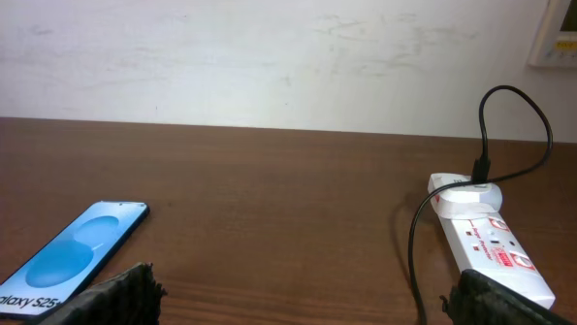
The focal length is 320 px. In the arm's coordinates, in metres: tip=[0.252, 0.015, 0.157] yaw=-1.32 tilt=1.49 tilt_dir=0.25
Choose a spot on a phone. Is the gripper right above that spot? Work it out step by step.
Phone: at (59, 271)
Where the gripper would land: below the picture
Error right in the picture ~ -0.239 m
Error up in the picture ~ 0.144 m
Picture right, in the arm's axes = (cos(yaw), sin(yaw)) = (cos(-1.32), sin(-1.32)) = (0.248, -0.969)
Picture up, in the arm's axes = (-sin(yaw), cos(yaw)) = (0.969, 0.248)
Move = error right * picture right + error up * picture up = -0.239 * (0.248, -0.969) + 0.144 * (0.969, 0.248) = (0.080, 0.267) m
Goal = tip + move = (0.252, 0.015) + (0.080, 0.267) = (0.332, 0.282) m
Distance to move = sqrt(0.080**2 + 0.267**2) = 0.279 m
Lined up (within 0.02 m)? 0.279 >= 0.02, so no
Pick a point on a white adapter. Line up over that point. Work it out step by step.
White adapter: at (488, 250)
Where the gripper would land: below the picture
Error right in the picture ~ 0.175 m
Error up in the picture ~ 0.163 m
Picture right, in the arm's axes = (cos(yaw), sin(yaw)) = (cos(-1.32), sin(-1.32)) = (0.248, -0.969)
Picture up, in the arm's axes = (-sin(yaw), cos(yaw)) = (0.969, 0.248)
Move = error right * picture right + error up * picture up = 0.175 * (0.248, -0.969) + 0.163 * (0.969, 0.248) = (0.201, -0.129) m
Goal = tip + move = (0.252, 0.015) + (0.201, -0.129) = (0.453, -0.114) m
Distance to move = sqrt(0.201**2 + (-0.129)**2) = 0.239 m
Lined up before the move (within 0.02 m)? 0.239 >= 0.02, so no
